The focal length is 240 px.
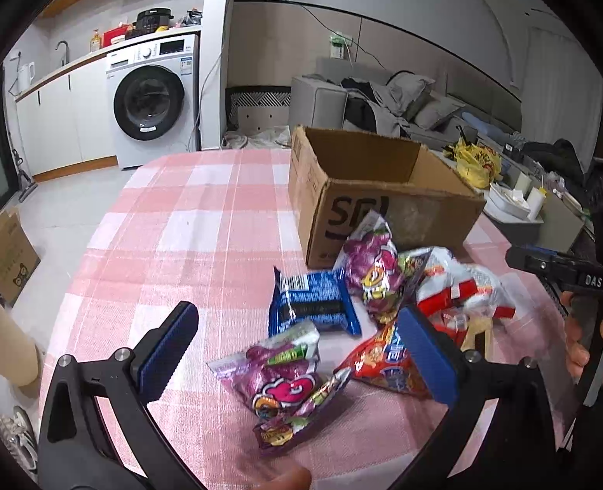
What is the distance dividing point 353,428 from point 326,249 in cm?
17.9

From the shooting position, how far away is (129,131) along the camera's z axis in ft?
3.602

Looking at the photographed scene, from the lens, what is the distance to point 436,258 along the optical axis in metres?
0.207

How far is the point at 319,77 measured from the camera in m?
1.523

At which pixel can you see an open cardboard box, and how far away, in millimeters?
(386,209), 224 millimeters

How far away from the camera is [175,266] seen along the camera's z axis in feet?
0.777

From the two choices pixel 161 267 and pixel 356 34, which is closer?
pixel 161 267

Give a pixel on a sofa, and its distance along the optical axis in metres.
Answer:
(319,103), 1.149 metres

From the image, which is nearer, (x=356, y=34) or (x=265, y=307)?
(x=265, y=307)

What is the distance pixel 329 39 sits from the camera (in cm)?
143.8

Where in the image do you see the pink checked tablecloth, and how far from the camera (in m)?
[211, 224], 0.298 m

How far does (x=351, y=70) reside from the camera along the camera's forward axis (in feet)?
5.193

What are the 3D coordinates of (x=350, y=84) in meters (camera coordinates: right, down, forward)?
(0.367, -1.166, 1.437)

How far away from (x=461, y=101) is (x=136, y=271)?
3066 mm

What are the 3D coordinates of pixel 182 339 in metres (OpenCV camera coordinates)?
(-0.052, 0.042, 0.089)

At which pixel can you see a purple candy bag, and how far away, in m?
[285,384], 0.130 m

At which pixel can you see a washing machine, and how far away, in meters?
(153, 104), 1.123 meters

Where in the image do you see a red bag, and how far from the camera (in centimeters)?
(386, 364), 15.3 centimeters

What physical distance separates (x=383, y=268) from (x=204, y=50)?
153.6 cm

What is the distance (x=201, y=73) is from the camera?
42.33 inches

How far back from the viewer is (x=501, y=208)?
26.74 inches

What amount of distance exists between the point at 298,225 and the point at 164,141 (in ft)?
4.777
